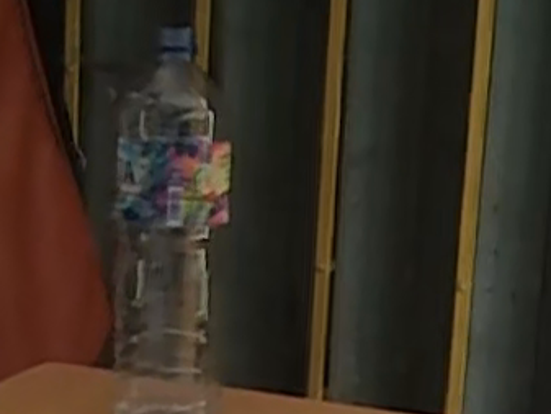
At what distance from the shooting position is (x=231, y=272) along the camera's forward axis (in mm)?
1145

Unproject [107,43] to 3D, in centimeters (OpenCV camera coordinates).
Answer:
(-19.5, -19.0, 118.4)

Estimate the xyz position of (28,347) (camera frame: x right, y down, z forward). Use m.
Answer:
(-0.257, 0.147, 1.058)

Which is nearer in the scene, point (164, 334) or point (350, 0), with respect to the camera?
point (164, 334)

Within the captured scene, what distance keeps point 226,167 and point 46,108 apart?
14.65 inches

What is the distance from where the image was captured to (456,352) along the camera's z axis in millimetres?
1116

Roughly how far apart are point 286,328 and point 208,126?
1.604 ft

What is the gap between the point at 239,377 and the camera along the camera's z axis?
1228 millimetres

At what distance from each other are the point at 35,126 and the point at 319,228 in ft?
1.05

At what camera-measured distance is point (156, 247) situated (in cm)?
76.0

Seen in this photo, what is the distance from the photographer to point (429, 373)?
46.07 inches

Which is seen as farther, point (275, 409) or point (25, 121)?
point (25, 121)

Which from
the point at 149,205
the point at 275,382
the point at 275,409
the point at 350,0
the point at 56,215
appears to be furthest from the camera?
the point at 275,382

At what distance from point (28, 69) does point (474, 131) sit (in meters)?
0.45

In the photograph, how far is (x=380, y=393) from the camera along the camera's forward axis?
47.33 inches

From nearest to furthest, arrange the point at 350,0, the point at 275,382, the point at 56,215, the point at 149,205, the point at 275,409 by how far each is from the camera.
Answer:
the point at 149,205, the point at 275,409, the point at 350,0, the point at 56,215, the point at 275,382

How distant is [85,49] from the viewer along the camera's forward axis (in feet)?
3.69

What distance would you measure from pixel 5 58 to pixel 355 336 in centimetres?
49.4

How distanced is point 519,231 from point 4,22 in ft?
1.96

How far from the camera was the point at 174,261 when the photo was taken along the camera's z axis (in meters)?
0.76

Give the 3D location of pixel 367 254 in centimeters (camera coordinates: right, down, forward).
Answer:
(10.2, 5.3, 111.9)

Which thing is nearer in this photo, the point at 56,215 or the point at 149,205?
the point at 149,205

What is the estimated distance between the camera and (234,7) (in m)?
1.00
